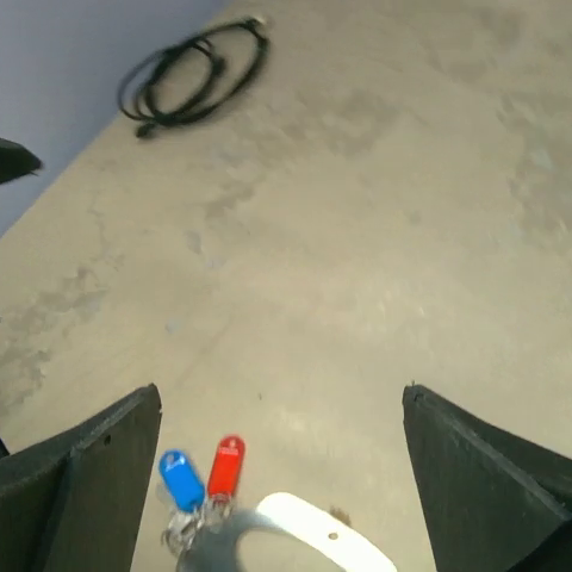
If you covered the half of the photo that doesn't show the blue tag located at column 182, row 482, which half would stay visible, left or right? Left.
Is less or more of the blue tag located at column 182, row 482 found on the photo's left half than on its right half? More.
